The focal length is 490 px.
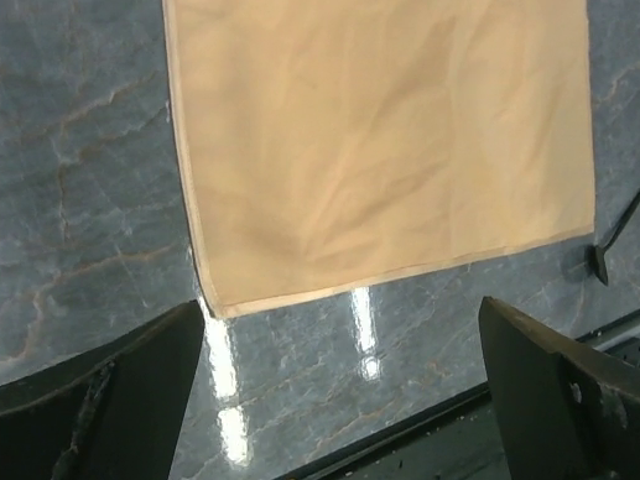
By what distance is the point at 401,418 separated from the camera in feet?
1.39

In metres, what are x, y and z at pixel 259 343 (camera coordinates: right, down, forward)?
(-0.043, 0.075, 0.351)

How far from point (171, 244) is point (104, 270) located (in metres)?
0.04

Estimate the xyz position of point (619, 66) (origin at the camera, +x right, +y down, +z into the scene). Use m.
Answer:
(0.383, -0.222, 0.600)

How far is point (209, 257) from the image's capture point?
13.02 inches

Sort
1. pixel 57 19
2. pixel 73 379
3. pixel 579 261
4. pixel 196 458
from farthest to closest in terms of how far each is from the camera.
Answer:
1. pixel 579 261
2. pixel 196 458
3. pixel 57 19
4. pixel 73 379

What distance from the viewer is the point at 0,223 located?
271 millimetres

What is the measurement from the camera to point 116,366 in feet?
0.31

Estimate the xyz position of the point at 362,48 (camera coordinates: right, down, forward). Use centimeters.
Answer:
(3.4, -15.4, 39.1)

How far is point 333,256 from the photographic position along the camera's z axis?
1.252 ft

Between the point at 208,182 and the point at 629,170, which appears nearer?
the point at 208,182

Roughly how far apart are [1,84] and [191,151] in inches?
4.16

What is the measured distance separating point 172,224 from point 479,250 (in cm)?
29.4

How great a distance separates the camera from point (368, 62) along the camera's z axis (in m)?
0.40

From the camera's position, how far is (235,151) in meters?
0.34

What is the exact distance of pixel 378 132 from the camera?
40.1cm

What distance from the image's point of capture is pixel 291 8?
0.36m

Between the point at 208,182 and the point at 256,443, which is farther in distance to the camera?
the point at 256,443

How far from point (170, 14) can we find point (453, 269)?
31.1cm

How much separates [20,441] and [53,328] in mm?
246

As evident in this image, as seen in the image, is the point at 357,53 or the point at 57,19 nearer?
the point at 57,19

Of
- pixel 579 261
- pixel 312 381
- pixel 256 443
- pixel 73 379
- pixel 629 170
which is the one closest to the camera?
pixel 73 379

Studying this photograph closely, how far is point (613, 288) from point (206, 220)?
53.7cm
